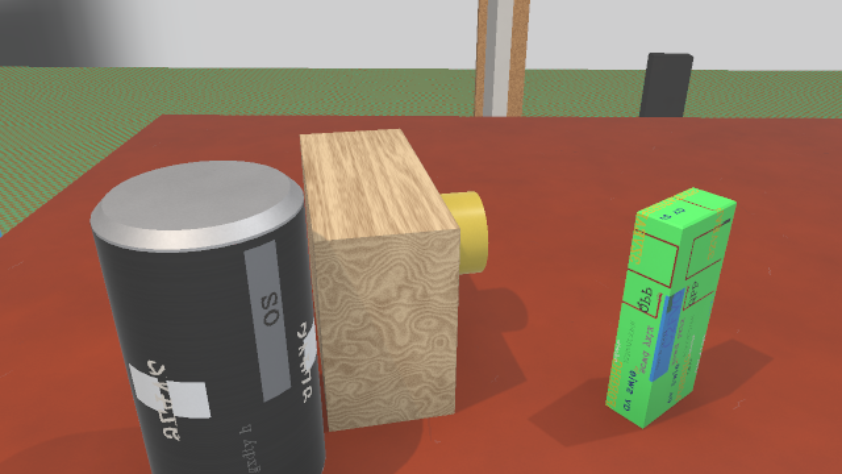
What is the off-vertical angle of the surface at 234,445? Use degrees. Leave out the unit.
0
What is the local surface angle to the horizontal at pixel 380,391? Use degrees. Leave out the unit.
90
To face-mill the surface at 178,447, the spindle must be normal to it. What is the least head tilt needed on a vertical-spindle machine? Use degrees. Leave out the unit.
90
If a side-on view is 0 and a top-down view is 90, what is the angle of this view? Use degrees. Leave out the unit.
27
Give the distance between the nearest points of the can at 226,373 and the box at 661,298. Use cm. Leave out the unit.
13
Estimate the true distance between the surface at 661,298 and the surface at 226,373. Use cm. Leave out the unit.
17
